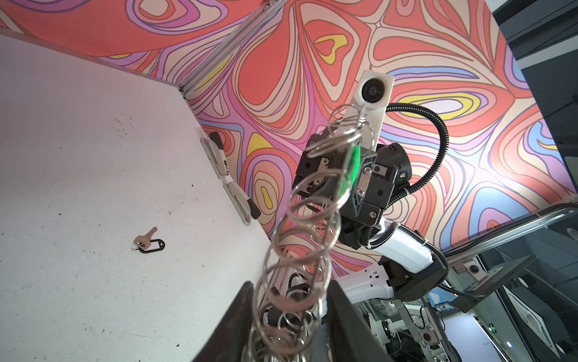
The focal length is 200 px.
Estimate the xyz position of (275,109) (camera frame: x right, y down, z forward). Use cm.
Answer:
(-5.9, -24.1, 76.1)

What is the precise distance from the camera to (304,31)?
0.701 meters

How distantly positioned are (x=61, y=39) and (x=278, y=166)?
623 millimetres

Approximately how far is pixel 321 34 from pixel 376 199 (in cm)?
67.4

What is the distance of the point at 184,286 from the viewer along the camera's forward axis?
406 mm

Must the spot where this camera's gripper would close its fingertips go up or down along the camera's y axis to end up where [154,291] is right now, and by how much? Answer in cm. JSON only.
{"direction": "down", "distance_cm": 13.5}

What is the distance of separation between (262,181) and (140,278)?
0.520 metres

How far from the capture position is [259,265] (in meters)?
0.646

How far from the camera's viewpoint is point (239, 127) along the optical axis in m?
0.805

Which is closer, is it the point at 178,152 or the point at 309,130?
the point at 178,152

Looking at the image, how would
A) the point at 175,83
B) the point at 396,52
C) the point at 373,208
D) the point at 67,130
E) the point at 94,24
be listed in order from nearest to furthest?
the point at 373,208 → the point at 67,130 → the point at 94,24 → the point at 396,52 → the point at 175,83

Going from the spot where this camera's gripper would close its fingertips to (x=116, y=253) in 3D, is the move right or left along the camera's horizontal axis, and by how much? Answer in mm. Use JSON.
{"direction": "left", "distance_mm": 289}

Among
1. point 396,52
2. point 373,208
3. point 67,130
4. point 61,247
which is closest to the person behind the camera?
point 373,208

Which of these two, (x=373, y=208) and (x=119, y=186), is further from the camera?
(x=119, y=186)

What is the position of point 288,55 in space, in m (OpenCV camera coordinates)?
(-0.008, -0.409, 0.722)

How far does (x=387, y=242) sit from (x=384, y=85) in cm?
27.1

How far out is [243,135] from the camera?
0.807 meters

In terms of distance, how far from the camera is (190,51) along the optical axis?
0.693m

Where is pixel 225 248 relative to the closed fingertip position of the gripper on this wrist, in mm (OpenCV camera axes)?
(-179, 129, 462)

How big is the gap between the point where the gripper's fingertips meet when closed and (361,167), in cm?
13.8

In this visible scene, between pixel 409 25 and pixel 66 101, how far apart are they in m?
0.888

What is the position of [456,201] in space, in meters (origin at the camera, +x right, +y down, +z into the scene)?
(0.570, 0.077, 0.694)

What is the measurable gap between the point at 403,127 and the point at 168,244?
2.430ft

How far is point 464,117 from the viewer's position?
63.6 cm

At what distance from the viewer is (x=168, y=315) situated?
0.356 meters

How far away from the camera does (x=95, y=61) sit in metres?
0.496

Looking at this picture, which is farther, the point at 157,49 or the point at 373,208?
the point at 157,49
